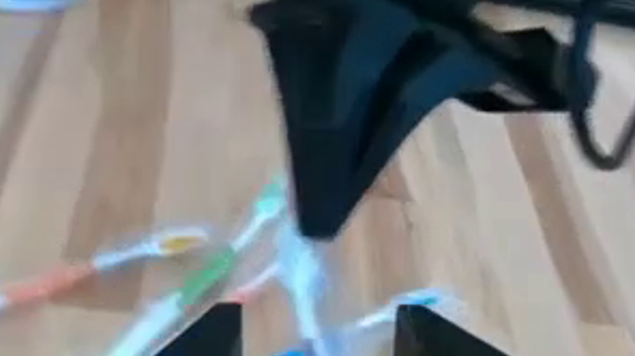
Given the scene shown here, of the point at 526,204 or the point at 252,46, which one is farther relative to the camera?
the point at 252,46

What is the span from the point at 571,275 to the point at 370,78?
0.303 meters

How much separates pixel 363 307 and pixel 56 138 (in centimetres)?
22.3

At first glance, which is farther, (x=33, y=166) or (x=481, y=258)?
(x=481, y=258)

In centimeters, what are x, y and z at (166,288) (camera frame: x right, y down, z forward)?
(-8.5, 6.2, 38.2)

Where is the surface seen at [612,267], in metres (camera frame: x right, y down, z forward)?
(0.199, 0.061, 0.489)

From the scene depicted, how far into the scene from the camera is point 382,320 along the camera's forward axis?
40.3 centimetres

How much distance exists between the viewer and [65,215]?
0.400 m

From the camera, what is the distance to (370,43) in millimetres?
224

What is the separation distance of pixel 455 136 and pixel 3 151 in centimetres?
32.8

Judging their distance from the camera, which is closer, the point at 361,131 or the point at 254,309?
the point at 361,131

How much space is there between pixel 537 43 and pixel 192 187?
246mm

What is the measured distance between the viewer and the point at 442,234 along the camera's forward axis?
0.469 meters

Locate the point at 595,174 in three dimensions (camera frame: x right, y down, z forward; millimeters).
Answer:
(212, -2, 558)

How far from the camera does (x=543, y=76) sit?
0.264 m

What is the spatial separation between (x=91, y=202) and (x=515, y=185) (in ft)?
0.994

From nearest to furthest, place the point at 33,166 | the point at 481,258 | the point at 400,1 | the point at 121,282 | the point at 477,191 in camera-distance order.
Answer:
the point at 400,1
the point at 121,282
the point at 33,166
the point at 481,258
the point at 477,191

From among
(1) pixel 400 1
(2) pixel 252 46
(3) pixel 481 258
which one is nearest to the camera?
(1) pixel 400 1

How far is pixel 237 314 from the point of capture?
0.100 m

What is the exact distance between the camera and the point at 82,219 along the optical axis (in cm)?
40.1

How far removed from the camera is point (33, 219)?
392 mm

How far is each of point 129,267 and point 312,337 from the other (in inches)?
4.34

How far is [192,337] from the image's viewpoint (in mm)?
89
